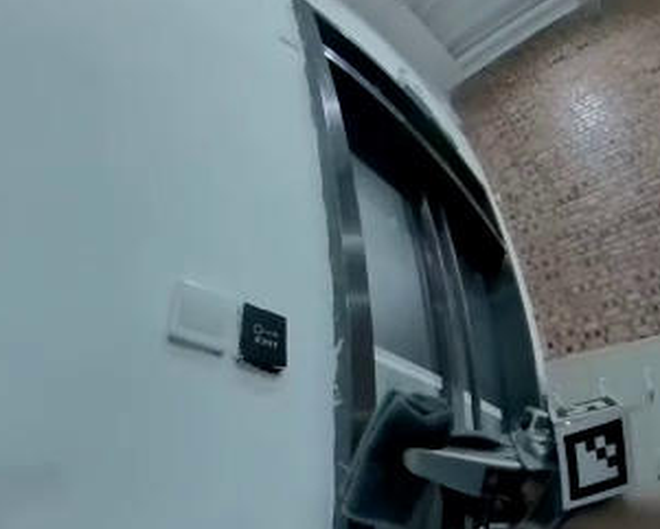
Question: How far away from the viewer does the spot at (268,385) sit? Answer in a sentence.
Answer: The range from the camera to the spot at (268,385) is 43.1 cm.

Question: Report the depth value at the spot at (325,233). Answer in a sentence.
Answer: From the viewpoint of this photo, the spot at (325,233) is 70.7 cm away.

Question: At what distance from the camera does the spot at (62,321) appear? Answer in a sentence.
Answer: The range from the camera to the spot at (62,321) is 26.5 cm.

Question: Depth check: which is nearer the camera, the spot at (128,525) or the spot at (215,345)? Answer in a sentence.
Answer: Looking at the spot at (128,525) and the spot at (215,345), what sits nearer the lens is the spot at (128,525).

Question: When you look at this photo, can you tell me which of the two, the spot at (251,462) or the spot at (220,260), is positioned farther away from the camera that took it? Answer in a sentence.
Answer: Of the spot at (251,462) and the spot at (220,260), the more distant from the viewpoint is the spot at (220,260).

